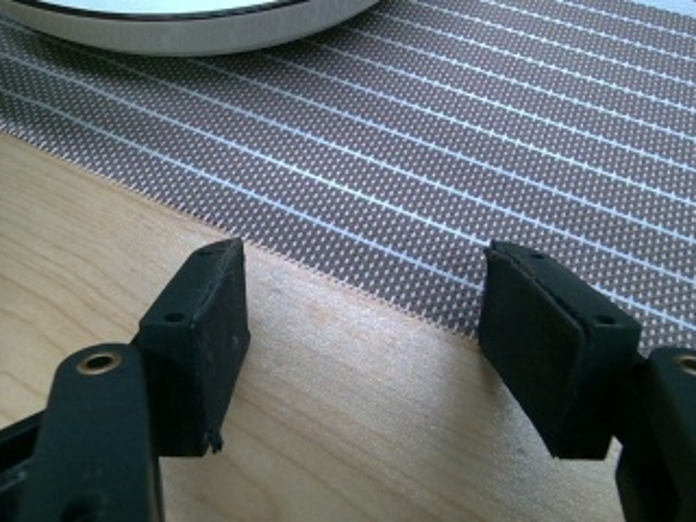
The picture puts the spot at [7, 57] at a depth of one hundred forty-six millimetres.
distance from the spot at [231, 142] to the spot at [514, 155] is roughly eighty-one millimetres
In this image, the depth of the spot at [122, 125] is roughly one hundred thirty-five millimetres.
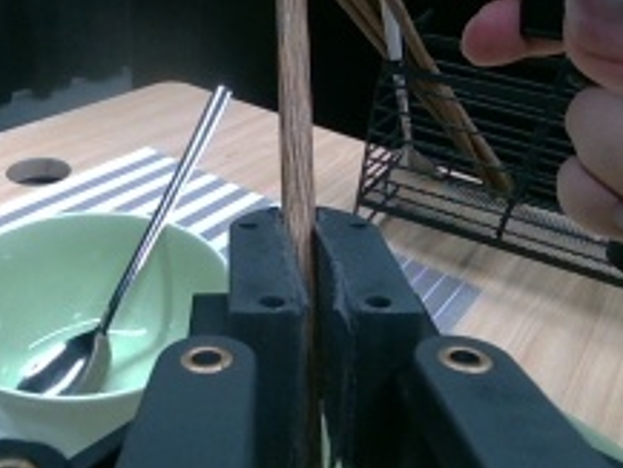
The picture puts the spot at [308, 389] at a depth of ninety-two millimetres.
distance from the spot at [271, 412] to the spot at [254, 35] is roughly one thousand five hundred seventy-five millimetres
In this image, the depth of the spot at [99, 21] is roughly two thousand three hundred fifty-eight millimetres.
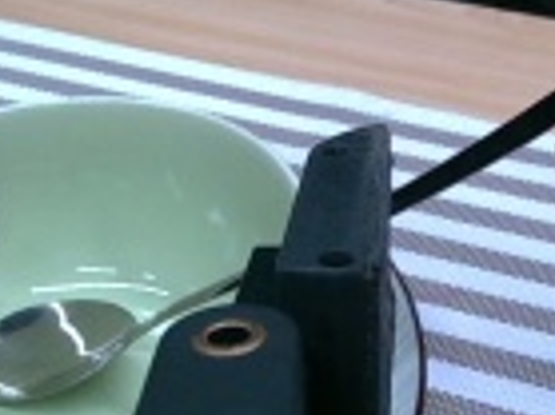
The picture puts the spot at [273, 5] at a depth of four hundred sixty millimetres.
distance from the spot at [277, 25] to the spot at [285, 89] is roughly sixty-three millimetres
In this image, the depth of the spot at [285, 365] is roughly sixty-eight millimetres.
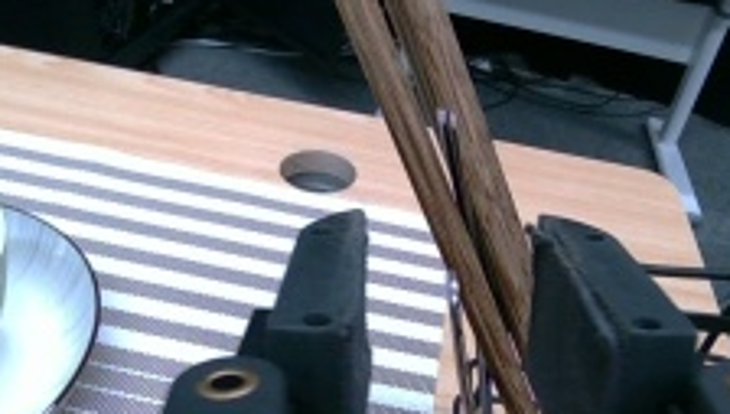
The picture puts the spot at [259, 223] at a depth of four hundred thirteen millimetres.
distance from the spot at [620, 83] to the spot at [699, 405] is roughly two thousand two hundred thirty-five millimetres
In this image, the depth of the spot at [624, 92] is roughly two thousand one hundred forty-three millimetres.
